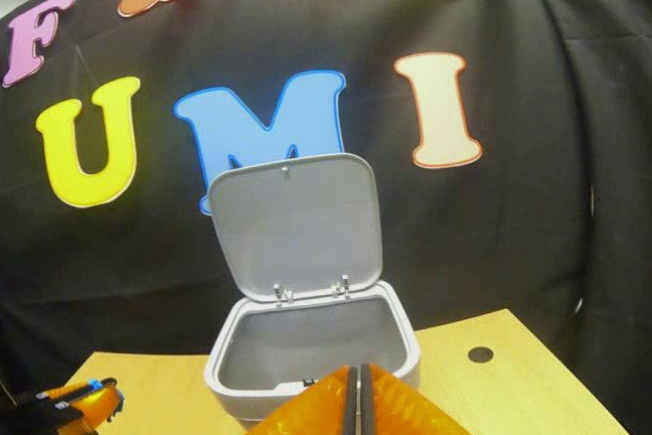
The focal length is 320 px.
will need to grip the white bin lid, how wide is it
Roughly is fine.
198mm
